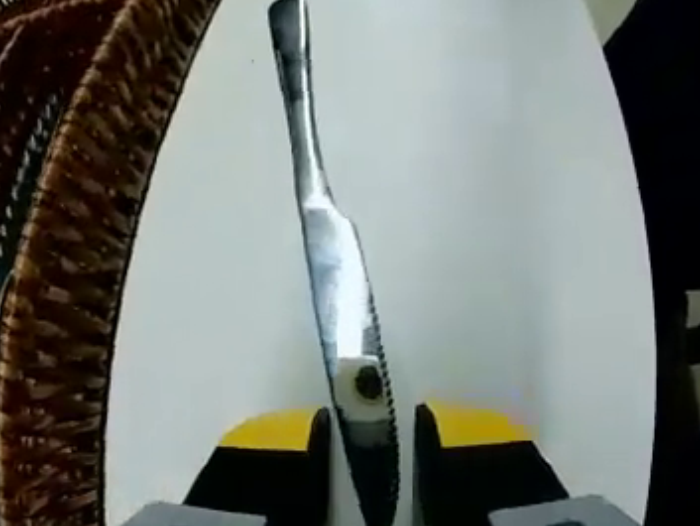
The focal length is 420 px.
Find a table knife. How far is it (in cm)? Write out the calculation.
Location: (330, 249)
Edge pixels: (309, 271), (363, 261)
Size in pixels = sqrt((363 - 309)^2 + (271 - 261)^2) = 55 px
Real size ≈ 1.8 cm
Distance from the camera = focal length * real size / size in pixels = 420 * 1.8 / 55 = 13.7 cm
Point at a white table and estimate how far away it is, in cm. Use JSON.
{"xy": [476, 100], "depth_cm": 15.9}
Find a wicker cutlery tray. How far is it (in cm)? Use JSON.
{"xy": [90, 199], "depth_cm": 12.0}
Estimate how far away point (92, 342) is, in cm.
12.1
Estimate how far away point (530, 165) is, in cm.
14.8
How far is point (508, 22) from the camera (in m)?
0.175
